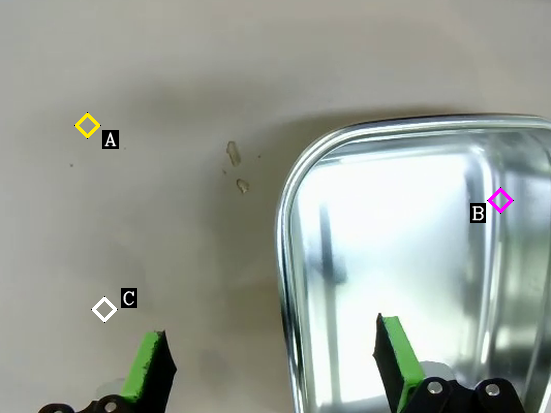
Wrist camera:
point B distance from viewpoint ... 0.164 m
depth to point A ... 0.145 m
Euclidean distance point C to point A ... 0.085 m
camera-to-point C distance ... 0.159 m
